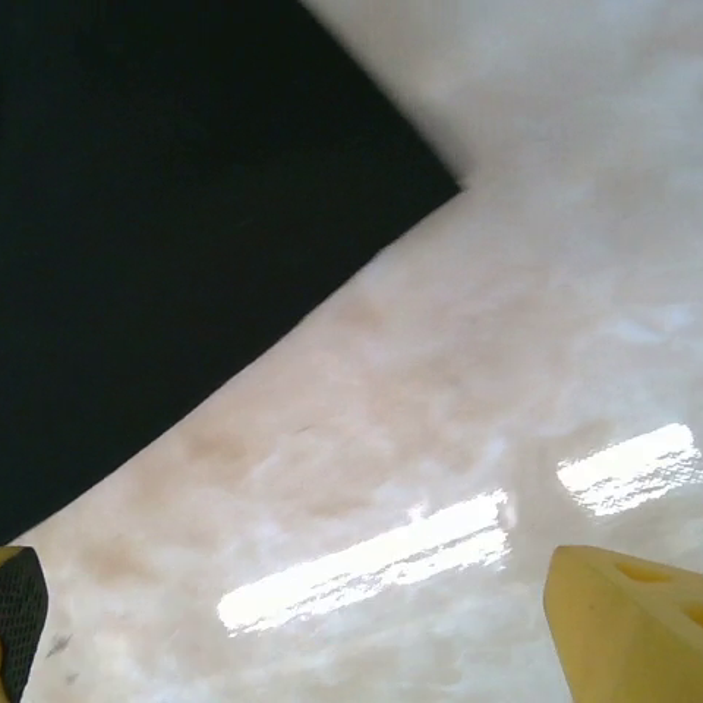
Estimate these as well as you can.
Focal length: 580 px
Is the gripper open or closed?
The gripper is open, with its two fingers wide apart.
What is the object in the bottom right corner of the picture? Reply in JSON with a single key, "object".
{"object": "yellow gripper finger"}
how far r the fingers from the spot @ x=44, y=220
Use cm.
14.6
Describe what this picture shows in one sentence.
A gripper's two yellow fingertips, one with a dark textured pad, are seen at the bottom corners over a shiny, pale marbled surface with bright light reflections, and a large plain black shape with a pointed corner fills the upper left.
